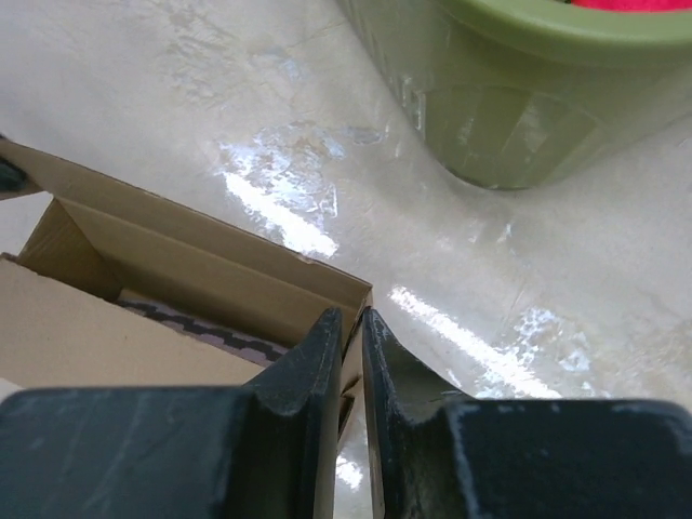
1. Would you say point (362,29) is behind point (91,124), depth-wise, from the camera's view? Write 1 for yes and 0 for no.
0
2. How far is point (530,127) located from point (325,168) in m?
0.150 m
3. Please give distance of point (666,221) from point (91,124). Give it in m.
0.405 m
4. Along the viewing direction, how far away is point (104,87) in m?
0.325 m
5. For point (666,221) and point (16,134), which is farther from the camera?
Point (16,134)
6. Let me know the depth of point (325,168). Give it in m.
0.291 m
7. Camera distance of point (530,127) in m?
0.174 m
